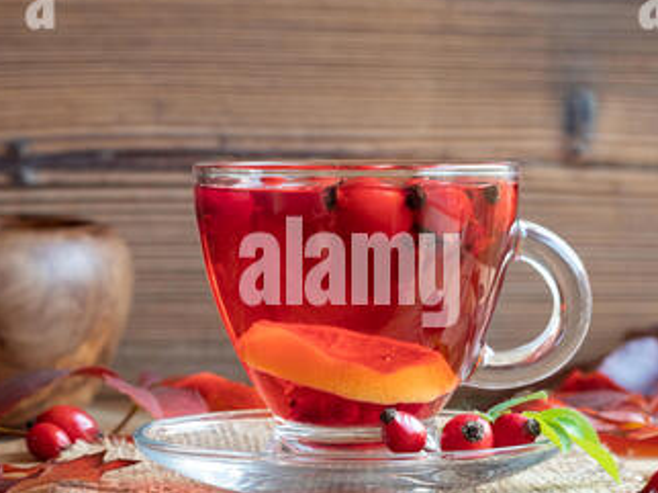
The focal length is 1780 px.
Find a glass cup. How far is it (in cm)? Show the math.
Position in the image: (374, 285)
Edges: (207, 269), (591, 305)
Size in the image = √((591 - 207)² + (305 - 269)²) = 386 px
True size ≈ 10.6 cm
Depth = focal length · true size / size in the image = 1780 · 10.6 / 386 = 48.9 cm
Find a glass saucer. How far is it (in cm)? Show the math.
Position in the image: (319, 469)
Edges: (139, 449), (556, 453)
Size in the image = √((556 - 139)² + (453 - 449)²) = 417 px
True size ≈ 10.7 cm
Depth = focal length · true size / size in the image = 1780 · 10.7 / 417 = 45.7 cm
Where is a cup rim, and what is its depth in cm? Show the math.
Position in the image: (352, 168)
Edges: (193, 168), (515, 168)
Size in the image = 515 - 193 = 322 px
True size ≈ 8.8 cm
Depth = focal length · true size / size in the image = 1780 · 8.8 / 322 = 48.6 cm
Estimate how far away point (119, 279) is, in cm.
60.3
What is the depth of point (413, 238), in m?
0.479
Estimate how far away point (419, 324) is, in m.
0.489
